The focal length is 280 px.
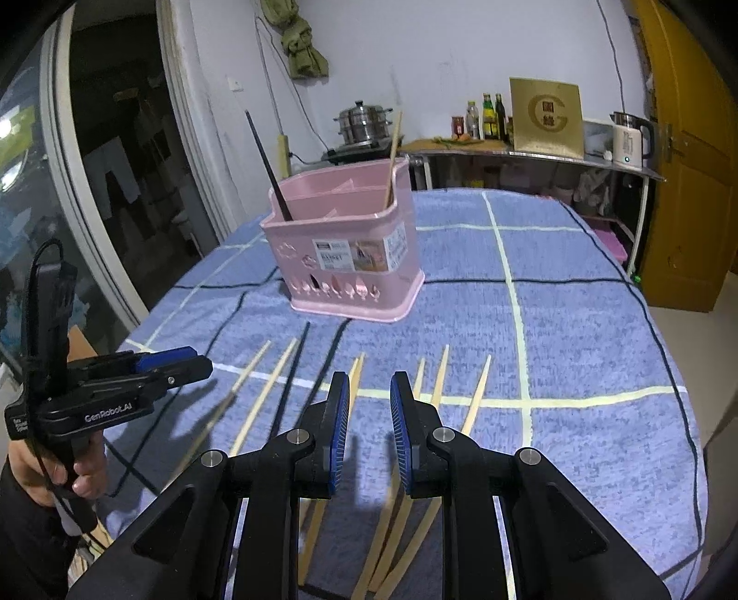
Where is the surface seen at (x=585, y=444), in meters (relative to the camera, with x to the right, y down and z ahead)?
(0.149, 0.092, 0.134)

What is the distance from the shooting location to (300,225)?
251 mm

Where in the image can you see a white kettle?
(627, 143)

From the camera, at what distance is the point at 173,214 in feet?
8.46

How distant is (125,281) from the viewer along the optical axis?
0.76m

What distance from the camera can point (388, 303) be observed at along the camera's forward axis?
274mm

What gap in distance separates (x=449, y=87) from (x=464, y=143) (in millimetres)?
489

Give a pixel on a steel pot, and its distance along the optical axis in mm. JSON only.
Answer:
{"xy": [365, 123], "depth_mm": 1135}

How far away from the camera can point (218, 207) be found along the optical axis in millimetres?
1135

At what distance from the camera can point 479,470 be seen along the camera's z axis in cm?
6.1

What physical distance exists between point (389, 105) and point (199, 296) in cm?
147.7

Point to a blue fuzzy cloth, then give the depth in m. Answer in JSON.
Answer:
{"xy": [576, 323], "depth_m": 0.214}

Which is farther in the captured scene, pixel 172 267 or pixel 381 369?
pixel 172 267

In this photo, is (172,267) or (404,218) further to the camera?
(172,267)

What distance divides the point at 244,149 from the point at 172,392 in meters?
1.22

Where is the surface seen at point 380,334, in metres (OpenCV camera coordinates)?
(0.013, 0.023, 0.266)

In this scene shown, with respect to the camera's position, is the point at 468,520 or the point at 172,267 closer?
the point at 468,520

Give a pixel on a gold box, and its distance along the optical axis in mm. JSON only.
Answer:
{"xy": [546, 118], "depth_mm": 715}

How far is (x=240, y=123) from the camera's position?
100.4 cm

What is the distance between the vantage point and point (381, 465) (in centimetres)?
16.8

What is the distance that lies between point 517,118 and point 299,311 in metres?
1.09
